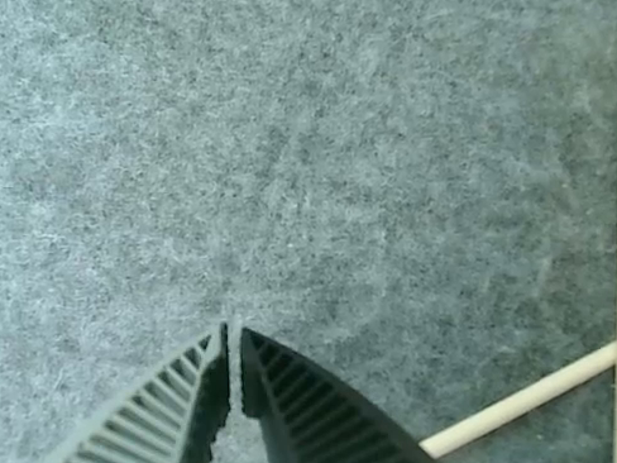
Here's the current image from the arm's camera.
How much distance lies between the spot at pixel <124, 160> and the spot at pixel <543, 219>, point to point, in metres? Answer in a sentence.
The straight-line distance between the spot at pixel <124, 160> and the spot at pixel <543, 219> is 0.126 m.
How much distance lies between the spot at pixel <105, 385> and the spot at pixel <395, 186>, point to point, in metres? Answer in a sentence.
The straight-line distance between the spot at pixel <105, 385> and the spot at pixel <395, 186> is 0.104 m.
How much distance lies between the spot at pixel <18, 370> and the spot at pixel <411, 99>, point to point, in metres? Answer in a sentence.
The straight-line distance between the spot at pixel <18, 370> and the spot at pixel <411, 99> is 0.142 m.
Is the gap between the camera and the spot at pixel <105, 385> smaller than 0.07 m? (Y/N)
N
